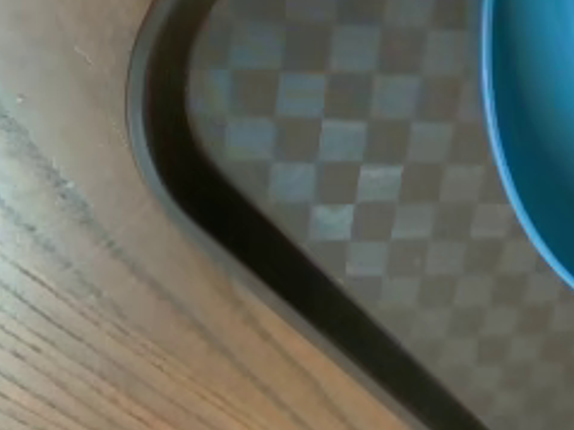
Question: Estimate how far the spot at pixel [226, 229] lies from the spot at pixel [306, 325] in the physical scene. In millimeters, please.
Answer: 40 mm

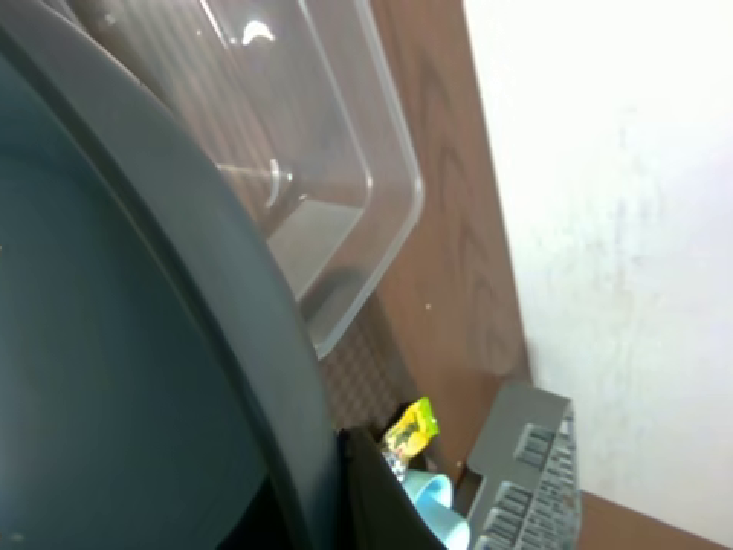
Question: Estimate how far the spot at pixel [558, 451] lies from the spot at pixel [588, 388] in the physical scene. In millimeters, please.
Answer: 121 mm

